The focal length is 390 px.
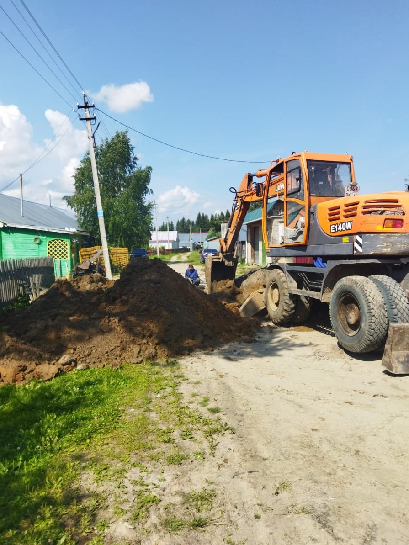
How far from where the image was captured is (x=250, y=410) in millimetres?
4803

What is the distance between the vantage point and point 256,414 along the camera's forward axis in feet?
15.3

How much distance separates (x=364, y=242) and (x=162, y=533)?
16.5 feet

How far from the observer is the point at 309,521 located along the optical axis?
9.35 ft

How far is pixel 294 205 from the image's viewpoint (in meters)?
8.67

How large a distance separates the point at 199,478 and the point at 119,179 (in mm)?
40564

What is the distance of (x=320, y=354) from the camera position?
706 cm

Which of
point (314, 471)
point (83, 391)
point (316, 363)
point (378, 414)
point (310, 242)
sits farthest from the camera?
point (310, 242)

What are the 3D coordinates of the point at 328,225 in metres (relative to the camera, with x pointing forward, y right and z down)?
(7.26, 2.30, -0.86)

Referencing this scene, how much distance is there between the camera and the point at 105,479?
3433mm

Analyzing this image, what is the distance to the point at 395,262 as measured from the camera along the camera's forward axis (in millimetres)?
6375

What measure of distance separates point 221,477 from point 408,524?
57.9 inches

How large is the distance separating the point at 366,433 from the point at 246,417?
130 centimetres

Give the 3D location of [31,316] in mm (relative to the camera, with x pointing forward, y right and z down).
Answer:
(8597, -3779, 969)

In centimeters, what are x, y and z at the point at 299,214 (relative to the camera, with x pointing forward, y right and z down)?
(847, 206, -126)

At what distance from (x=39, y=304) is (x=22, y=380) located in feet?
12.3

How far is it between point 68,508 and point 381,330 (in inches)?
188

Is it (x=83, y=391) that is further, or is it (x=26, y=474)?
(x=83, y=391)

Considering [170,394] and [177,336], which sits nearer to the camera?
[170,394]

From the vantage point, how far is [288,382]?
18.9 ft

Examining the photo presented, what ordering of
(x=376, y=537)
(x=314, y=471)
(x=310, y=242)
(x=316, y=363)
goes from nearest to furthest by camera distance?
(x=376, y=537) → (x=314, y=471) → (x=316, y=363) → (x=310, y=242)

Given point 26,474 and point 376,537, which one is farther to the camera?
point 26,474

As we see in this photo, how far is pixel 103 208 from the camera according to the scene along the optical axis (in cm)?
3872
